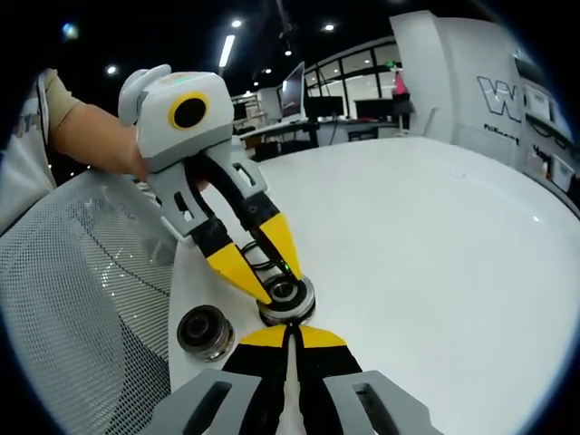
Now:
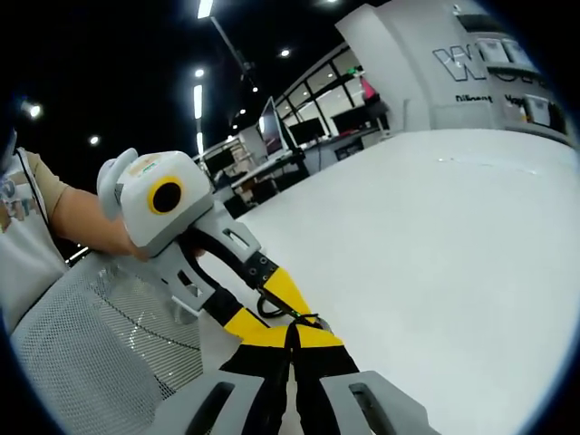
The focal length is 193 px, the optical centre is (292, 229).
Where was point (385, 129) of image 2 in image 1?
[405, 128]
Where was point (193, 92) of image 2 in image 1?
[224, 41]
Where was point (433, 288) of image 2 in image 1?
[423, 283]
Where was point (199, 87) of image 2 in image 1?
[232, 37]
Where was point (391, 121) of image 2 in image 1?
[413, 123]
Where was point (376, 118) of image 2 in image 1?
[399, 115]
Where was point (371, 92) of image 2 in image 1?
[402, 90]
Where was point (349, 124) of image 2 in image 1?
[370, 112]
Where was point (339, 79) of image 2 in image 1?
[374, 68]
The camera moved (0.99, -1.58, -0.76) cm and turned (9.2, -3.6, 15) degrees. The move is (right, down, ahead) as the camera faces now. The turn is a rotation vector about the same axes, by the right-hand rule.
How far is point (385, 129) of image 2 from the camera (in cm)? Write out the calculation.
Match in image 1: (405, 128)
Lens distortion: too large to triangulate
Depth ≈ 185.7 cm
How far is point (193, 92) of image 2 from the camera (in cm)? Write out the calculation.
Match in image 1: (224, 41)
Lens distortion: too large to triangulate
Depth ≈ 203.2 cm
